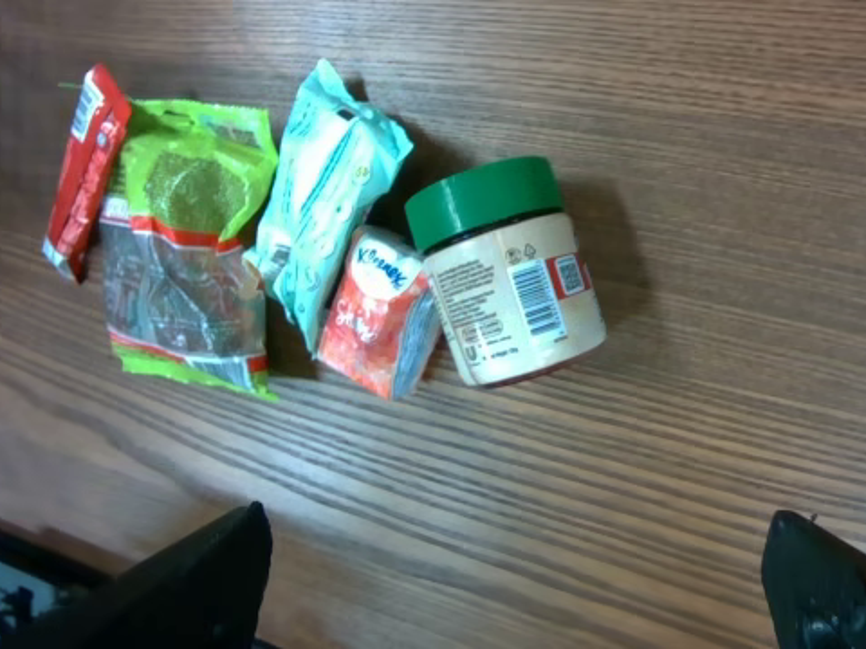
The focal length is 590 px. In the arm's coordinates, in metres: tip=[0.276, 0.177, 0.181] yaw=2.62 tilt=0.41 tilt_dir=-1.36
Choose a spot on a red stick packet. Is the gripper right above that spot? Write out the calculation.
Red stick packet: pixel (101, 116)
Where the gripper would land: (631, 348)
Offset right in the picture ≈ -0.277 m
Offset up in the picture ≈ 0.115 m
Picture right, in the arm's axes = (cos(yaw), sin(yaw)) = (cos(2.62), sin(2.62)) = (-0.867, 0.498)
Picture up, in the arm's axes = (-sin(yaw), cos(yaw)) = (-0.498, -0.867)
Move = offset right * picture right + offset up * picture up = -0.277 * (-0.867, 0.498) + 0.115 * (-0.498, -0.867) = (0.183, -0.238) m
Target = tip + move = (0.276, 0.177) + (0.183, -0.238) = (0.459, -0.061) m
Length of the move = sqrt(0.183^2 + (-0.238)^2) = 0.300 m
Lined up (within 0.02 m)? 0.300 >= 0.02, so no
